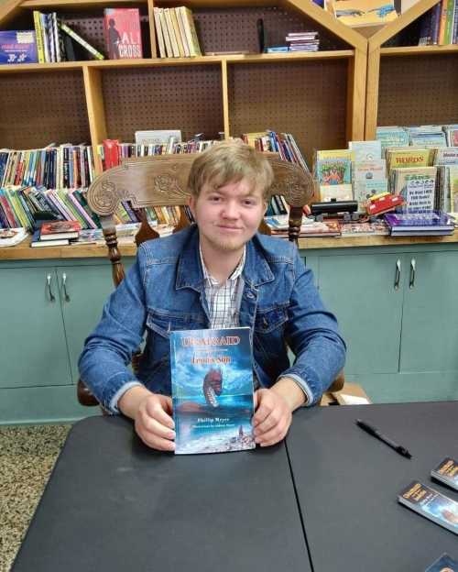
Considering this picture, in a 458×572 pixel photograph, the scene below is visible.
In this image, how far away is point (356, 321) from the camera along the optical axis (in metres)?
2.32

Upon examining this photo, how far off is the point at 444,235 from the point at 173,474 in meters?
1.73

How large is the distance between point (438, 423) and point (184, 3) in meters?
2.25

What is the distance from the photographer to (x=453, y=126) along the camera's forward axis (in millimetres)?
2586

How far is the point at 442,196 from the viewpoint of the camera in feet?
7.87

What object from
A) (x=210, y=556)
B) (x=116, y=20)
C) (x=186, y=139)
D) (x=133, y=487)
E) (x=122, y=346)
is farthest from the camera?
(x=186, y=139)

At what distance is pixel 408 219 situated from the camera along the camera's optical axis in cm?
218

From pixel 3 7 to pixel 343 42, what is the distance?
1603 mm

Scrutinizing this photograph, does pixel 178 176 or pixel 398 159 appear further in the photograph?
pixel 398 159

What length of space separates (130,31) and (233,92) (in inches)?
24.1

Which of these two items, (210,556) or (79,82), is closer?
(210,556)

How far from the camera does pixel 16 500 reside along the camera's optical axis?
6.29ft

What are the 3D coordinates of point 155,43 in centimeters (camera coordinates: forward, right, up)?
(234, -33, 110)

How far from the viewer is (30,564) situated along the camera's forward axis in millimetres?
663

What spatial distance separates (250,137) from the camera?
255 cm

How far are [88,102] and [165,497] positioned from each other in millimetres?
2117

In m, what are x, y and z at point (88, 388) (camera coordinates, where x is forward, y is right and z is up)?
(1.08, -0.29, -0.21)

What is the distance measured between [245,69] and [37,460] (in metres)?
2.12

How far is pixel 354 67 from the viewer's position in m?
2.44

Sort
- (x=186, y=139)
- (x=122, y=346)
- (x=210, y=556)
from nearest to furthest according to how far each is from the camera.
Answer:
(x=210, y=556), (x=122, y=346), (x=186, y=139)

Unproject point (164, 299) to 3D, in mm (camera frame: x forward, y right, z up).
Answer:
(1226, -153, -31)

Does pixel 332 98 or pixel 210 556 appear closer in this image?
pixel 210 556

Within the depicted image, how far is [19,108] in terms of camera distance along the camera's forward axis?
2.72 m
